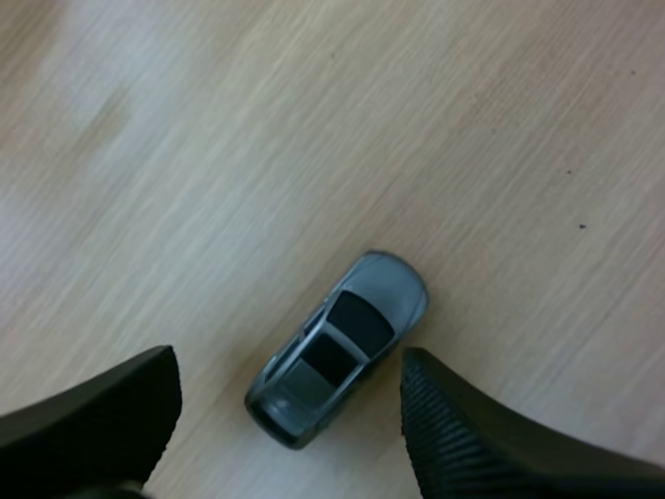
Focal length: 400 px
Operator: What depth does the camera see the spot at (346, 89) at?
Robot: 14.7 centimetres
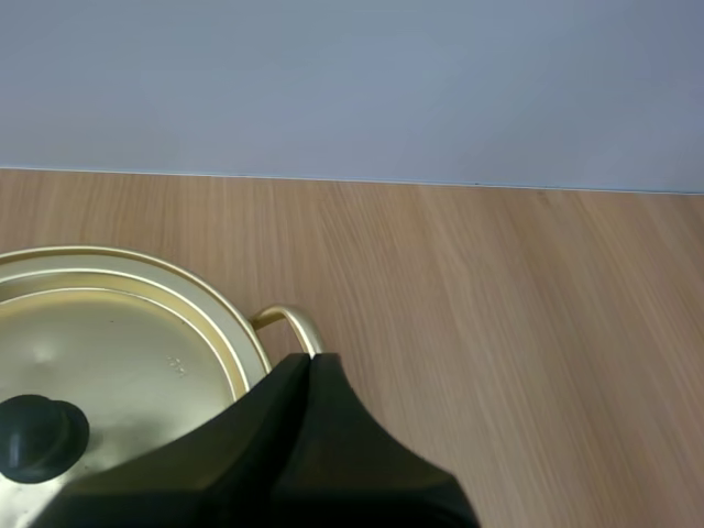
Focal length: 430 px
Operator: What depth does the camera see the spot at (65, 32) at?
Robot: 20.8 centimetres
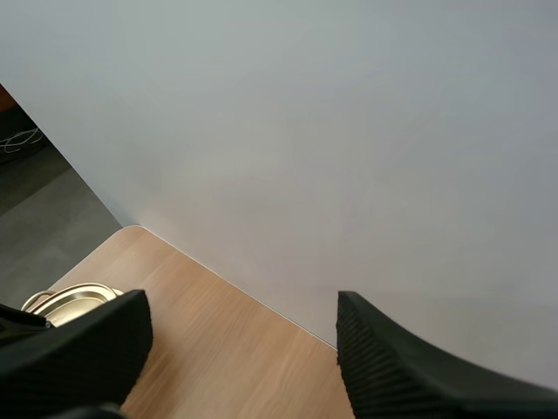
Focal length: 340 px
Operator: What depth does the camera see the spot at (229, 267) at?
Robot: 50.6 centimetres
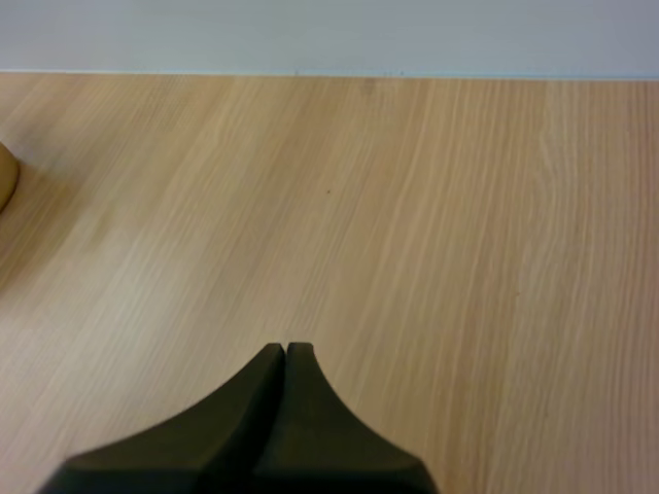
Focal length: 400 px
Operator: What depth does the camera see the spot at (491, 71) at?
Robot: 29.4 centimetres
